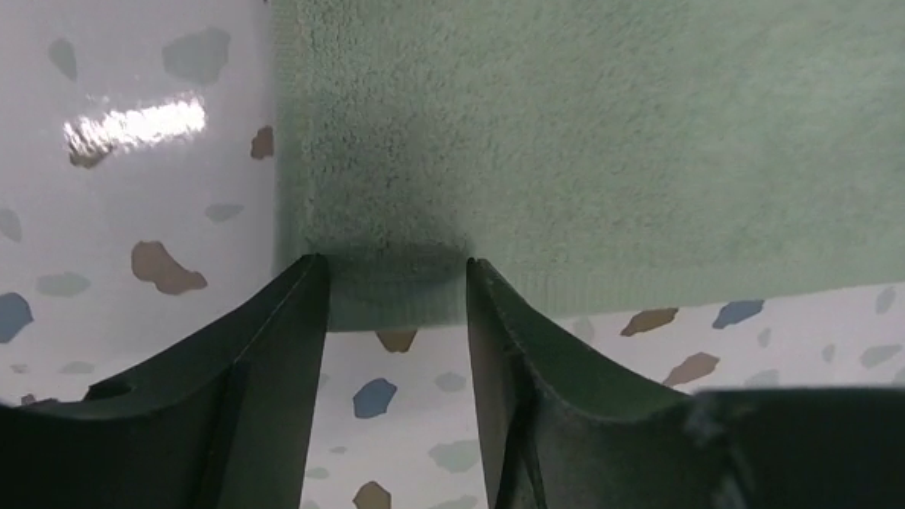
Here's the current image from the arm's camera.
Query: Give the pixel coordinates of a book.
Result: Not found
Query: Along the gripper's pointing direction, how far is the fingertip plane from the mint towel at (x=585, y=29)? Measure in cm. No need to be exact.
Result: 4
